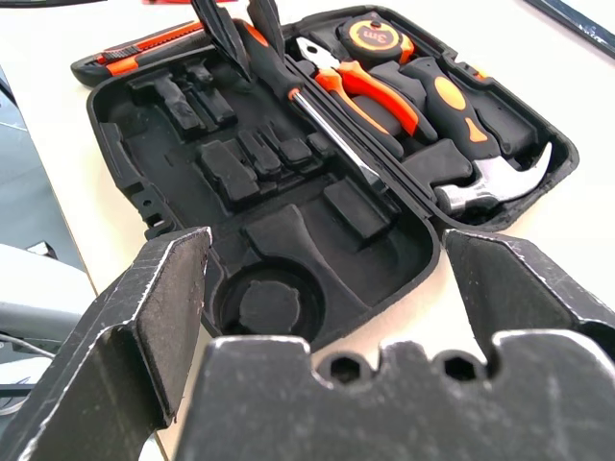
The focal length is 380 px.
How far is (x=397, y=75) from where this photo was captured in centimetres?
30.8

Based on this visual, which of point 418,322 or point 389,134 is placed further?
point 389,134

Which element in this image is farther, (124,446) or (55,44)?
(55,44)

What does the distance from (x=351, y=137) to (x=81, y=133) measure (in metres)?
0.204

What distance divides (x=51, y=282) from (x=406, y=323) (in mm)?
401

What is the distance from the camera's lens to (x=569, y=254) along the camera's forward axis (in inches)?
9.96

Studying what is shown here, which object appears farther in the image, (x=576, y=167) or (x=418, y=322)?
(x=576, y=167)

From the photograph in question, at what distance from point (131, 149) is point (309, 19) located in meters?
0.192

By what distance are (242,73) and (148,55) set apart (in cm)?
10.4

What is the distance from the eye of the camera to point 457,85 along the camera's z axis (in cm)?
30.6

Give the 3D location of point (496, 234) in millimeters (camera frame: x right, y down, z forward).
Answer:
(42, 2, 83)

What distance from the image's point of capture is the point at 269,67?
0.889 ft

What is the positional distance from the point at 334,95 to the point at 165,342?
256 millimetres

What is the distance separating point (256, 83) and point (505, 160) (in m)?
0.195

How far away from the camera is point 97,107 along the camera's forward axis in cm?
26.5

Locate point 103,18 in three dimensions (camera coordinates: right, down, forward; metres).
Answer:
(-0.201, -0.208, 0.377)

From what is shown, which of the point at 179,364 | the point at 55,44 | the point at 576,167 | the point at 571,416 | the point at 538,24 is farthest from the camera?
the point at 538,24

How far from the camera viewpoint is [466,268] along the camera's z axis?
0.094 meters

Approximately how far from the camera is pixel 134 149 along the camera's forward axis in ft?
0.886

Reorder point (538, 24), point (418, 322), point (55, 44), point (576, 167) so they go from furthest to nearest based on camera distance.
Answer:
1. point (538, 24)
2. point (55, 44)
3. point (576, 167)
4. point (418, 322)

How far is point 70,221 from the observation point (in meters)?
0.245

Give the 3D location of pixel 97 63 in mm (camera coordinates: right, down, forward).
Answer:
(-169, -134, 309)

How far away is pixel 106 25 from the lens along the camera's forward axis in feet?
1.215
